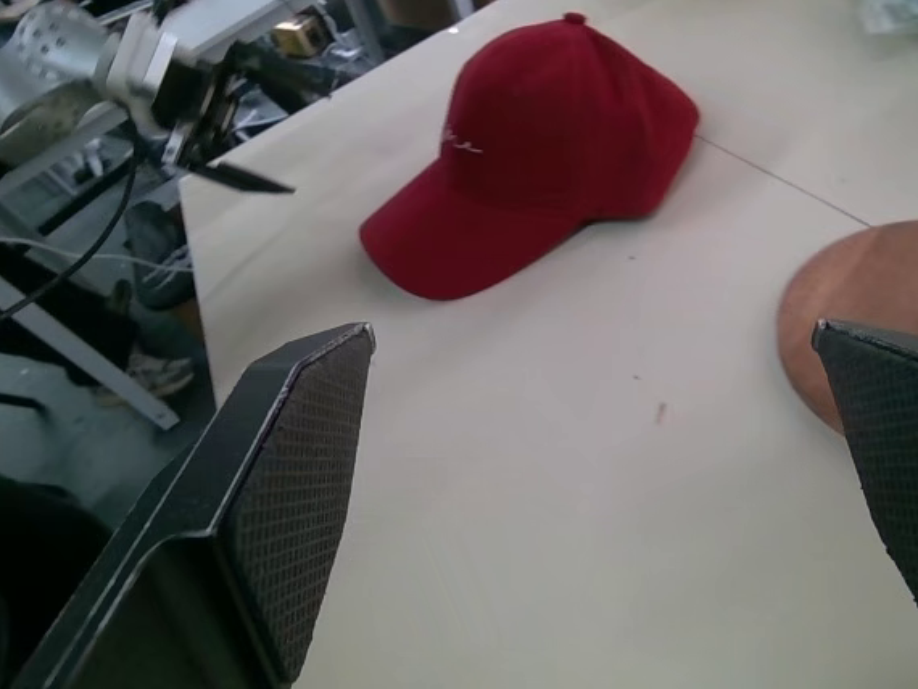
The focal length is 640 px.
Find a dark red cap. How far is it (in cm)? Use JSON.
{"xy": [567, 134], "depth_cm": 40.6}
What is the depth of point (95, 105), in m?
0.43
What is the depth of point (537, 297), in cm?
39.9
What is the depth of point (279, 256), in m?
0.52
